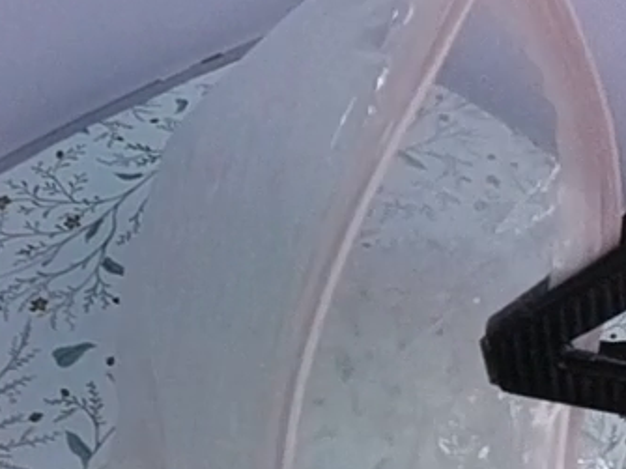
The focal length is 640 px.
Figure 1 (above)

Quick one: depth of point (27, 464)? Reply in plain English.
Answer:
It's about 37.4 centimetres away.
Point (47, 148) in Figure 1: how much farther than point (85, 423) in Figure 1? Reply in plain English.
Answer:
Looks like 17.9 centimetres.
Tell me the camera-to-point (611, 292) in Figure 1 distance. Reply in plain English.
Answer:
That's 12.4 centimetres.
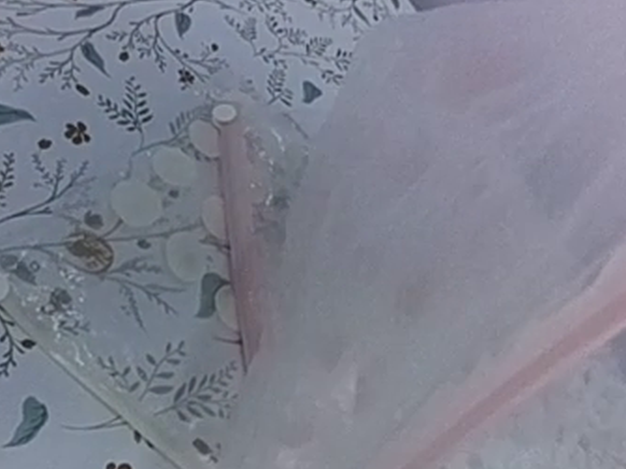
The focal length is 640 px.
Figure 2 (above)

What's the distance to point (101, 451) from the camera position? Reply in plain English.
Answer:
Maybe 27.1 centimetres.
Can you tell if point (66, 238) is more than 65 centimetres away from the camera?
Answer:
Nope.
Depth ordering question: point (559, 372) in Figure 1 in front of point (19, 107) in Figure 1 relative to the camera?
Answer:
Yep.
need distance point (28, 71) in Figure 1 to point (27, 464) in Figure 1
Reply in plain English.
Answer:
Straight line: 36.4 centimetres.
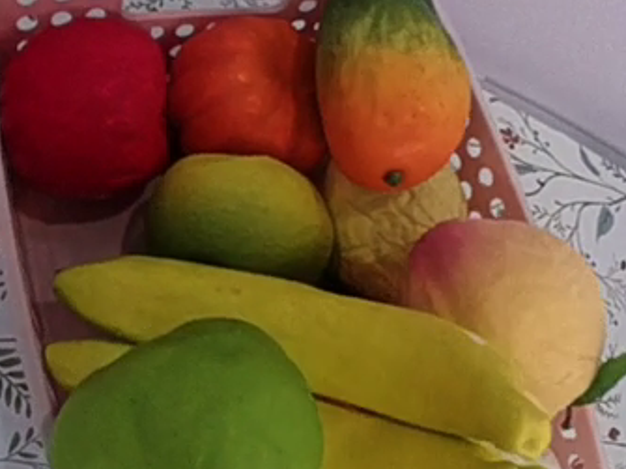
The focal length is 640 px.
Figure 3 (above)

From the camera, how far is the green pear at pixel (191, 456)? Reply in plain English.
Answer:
12.8 centimetres from the camera.
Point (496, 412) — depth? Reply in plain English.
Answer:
Around 14.7 centimetres.
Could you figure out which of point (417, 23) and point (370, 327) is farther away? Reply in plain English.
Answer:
Point (417, 23) is farther.
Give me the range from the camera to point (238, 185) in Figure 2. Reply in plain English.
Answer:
The camera is 40.1 centimetres from point (238, 185) in Figure 2.
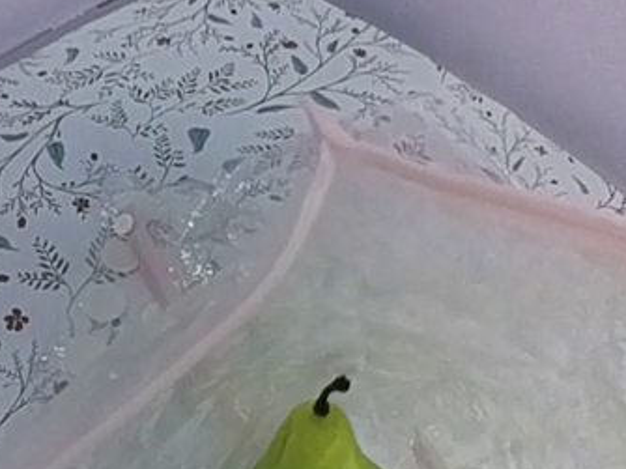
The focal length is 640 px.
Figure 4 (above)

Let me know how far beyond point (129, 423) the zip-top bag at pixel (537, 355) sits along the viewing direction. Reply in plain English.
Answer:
8.7 centimetres behind.
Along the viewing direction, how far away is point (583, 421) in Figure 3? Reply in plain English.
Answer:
Estimated at 24.8 centimetres.
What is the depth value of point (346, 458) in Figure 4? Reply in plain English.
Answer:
20.1 centimetres.
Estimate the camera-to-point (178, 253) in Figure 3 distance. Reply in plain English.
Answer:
Approximately 22.9 centimetres.
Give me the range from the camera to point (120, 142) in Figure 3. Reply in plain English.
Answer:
The camera is 22.9 centimetres from point (120, 142) in Figure 3.
